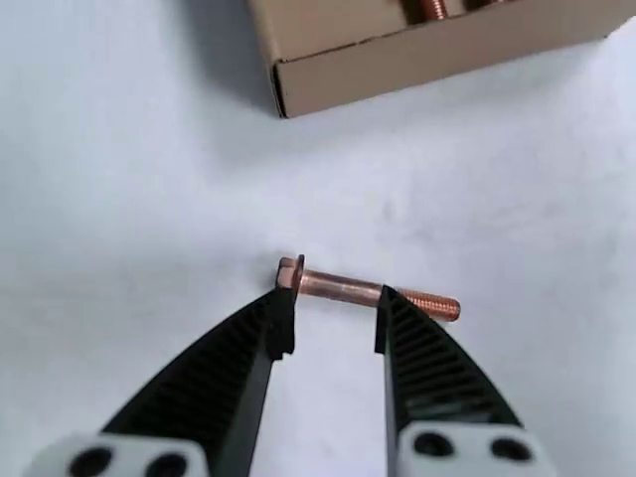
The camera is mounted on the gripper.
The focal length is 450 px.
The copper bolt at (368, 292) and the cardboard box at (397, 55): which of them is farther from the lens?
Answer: the copper bolt
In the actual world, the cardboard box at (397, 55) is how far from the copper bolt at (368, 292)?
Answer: 3.4 in
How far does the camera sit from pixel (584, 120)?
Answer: 7.2 in
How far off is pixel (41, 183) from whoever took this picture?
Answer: 7.0 in
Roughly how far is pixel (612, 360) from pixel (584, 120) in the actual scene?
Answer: 3.8 in
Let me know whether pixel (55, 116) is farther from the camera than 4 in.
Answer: yep
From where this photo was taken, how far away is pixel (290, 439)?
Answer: 6.9 in
